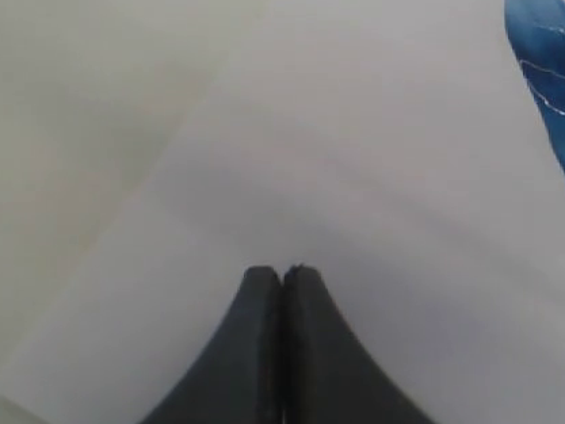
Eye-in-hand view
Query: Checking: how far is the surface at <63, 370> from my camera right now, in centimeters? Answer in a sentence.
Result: From the viewpoint of this photo, the surface at <63, 370> is 12.5 centimeters away.
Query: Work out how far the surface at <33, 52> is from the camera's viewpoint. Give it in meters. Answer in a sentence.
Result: The depth of the surface at <33, 52> is 0.145 meters.
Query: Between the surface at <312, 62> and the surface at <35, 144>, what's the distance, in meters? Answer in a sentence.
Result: The estimated distance from the surface at <35, 144> to the surface at <312, 62> is 0.066 meters.
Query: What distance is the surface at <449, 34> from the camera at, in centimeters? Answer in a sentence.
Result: The surface at <449, 34> lies at roughly 16.9 centimeters from the camera.
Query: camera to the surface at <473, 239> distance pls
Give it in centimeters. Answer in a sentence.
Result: The estimated depth of the surface at <473, 239> from the camera is 15.0 centimeters.
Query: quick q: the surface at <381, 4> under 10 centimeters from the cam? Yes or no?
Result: No.
